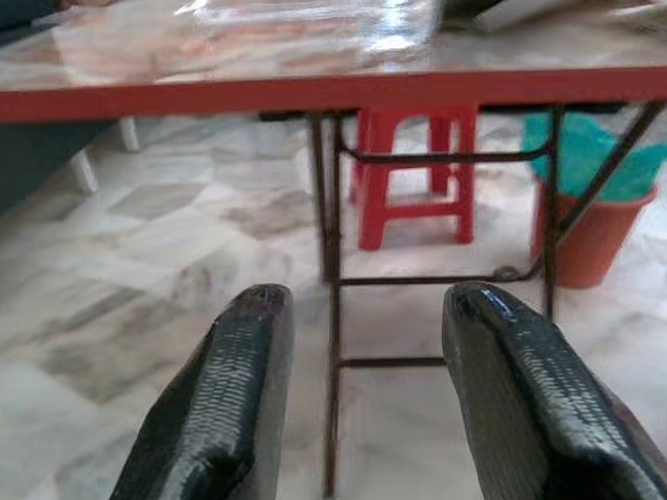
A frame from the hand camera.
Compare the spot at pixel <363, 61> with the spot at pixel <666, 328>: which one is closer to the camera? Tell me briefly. The spot at pixel <363, 61>, I think.
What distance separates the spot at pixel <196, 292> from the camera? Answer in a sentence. I'd estimate 49.9 inches.
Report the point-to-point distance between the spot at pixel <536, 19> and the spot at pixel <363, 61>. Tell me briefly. About 6.1 inches apart.
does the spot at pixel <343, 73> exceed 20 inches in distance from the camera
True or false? false
